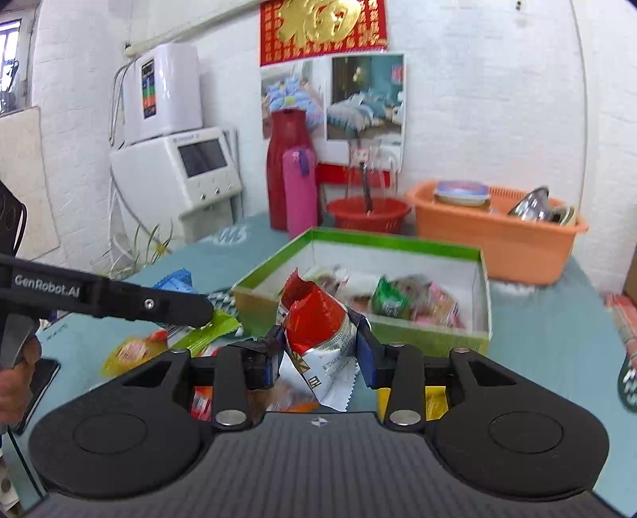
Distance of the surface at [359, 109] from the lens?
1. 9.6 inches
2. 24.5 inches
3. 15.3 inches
2. 24.5 inches
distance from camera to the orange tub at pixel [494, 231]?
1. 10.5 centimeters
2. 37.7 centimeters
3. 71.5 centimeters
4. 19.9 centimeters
2. 37.7 centimeters
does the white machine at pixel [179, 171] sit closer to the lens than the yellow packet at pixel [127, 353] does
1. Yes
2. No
2. No
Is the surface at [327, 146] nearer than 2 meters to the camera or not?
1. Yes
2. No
1. Yes
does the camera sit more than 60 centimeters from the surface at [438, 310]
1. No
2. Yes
1. No
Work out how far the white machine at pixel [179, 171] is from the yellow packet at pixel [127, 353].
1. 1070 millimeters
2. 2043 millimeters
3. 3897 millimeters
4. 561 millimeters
4. 561 millimeters
